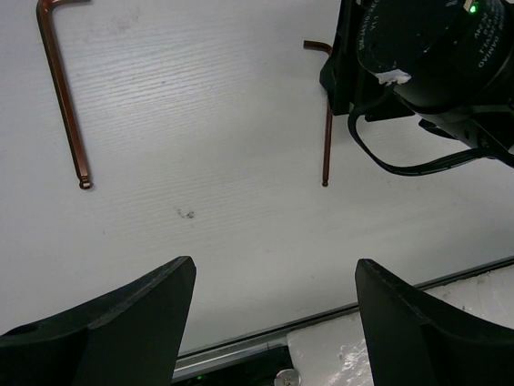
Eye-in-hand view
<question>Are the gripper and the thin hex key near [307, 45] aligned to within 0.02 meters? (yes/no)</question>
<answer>No.</answer>
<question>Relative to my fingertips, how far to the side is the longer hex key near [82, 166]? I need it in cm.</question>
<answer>Around 18.8 centimeters left.</answer>
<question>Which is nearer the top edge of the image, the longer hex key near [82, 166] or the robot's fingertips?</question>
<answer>The longer hex key near [82, 166] is closer to the top edge than the robot's fingertips.</answer>
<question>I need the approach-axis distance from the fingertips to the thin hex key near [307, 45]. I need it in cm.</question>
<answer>About 28.3 centimeters.</answer>
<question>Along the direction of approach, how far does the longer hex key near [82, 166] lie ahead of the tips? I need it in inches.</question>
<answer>About 6.7 inches along the axis.</answer>
